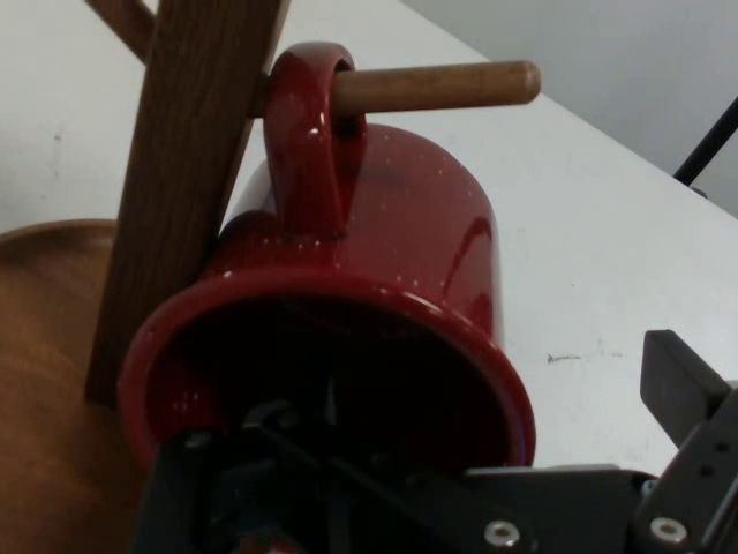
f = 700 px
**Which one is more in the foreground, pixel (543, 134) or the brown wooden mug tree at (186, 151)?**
The brown wooden mug tree at (186, 151)

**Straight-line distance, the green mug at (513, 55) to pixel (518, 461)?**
Green mug not visible

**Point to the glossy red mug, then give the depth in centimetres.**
(392, 231), 16 centimetres

